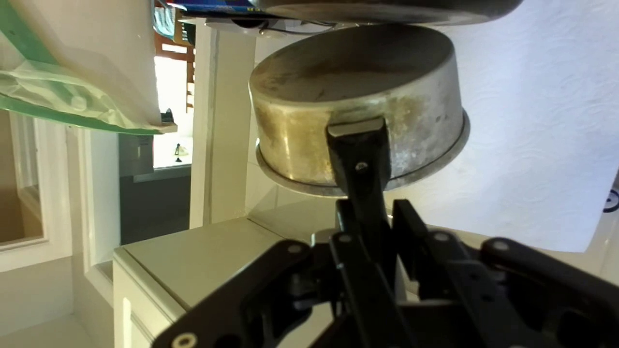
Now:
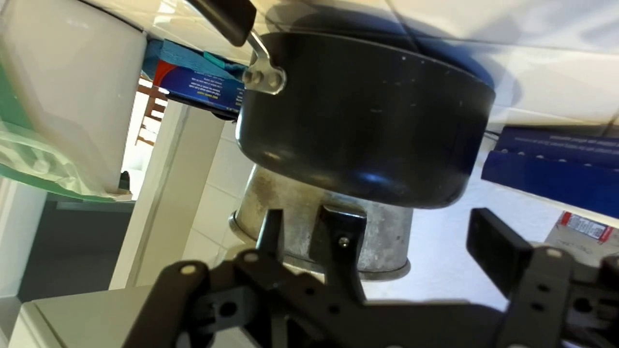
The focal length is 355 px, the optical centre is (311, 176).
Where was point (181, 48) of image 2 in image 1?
out of view
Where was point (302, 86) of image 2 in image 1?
out of view
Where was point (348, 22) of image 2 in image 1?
out of view
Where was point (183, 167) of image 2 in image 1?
[225, 105]
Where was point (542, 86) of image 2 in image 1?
out of view
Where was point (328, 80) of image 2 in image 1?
out of view
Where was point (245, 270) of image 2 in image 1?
on the gripper
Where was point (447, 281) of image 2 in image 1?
[535, 141]
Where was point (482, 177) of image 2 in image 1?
out of view
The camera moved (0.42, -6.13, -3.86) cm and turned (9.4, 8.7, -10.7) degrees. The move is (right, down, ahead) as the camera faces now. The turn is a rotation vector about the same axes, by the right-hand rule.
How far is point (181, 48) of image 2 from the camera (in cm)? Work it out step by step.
Same point in image 1: out of view, so can't triangulate
Depth by eye ≈ 48.9 cm
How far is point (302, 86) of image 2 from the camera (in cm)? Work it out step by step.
Same point in image 1: out of view, so can't triangulate
Depth by eye ≈ 20.8 cm
